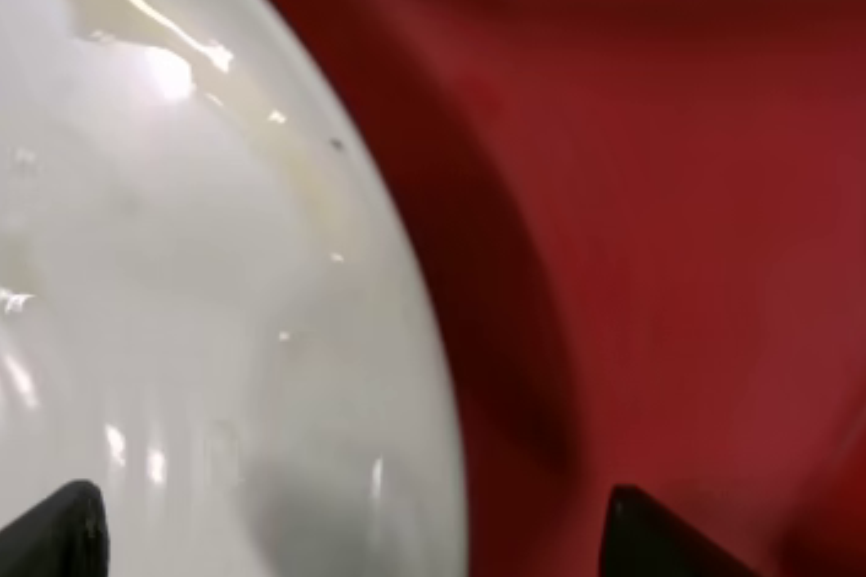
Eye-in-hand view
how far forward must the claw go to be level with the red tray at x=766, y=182 1.5 centimeters
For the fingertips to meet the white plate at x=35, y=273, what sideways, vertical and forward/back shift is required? left by 4.8 centimeters / up by 1.6 centimeters / forward by 3.3 centimeters
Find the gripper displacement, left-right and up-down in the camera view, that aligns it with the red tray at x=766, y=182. right by 4.8 centimeters / up by 3.8 centimeters
